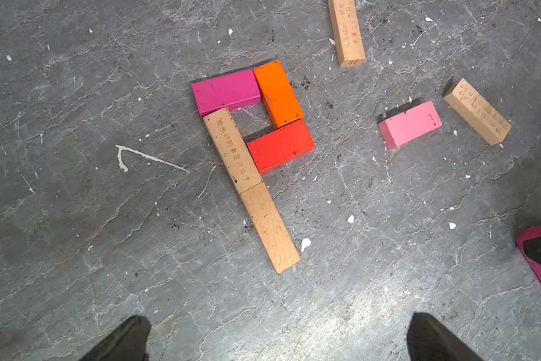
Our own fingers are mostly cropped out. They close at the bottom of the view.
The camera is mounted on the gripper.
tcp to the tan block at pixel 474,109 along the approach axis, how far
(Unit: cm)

That'd be 24.2cm.

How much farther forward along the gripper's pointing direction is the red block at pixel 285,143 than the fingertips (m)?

That'd be 0.188m.

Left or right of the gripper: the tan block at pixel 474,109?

I'm going with right.

